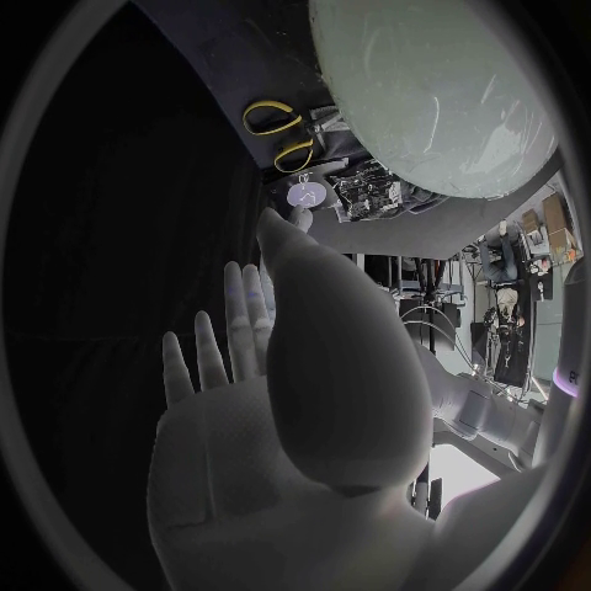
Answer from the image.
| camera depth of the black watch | not in view |
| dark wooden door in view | N |
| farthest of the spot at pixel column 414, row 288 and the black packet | the spot at pixel column 414, row 288 |
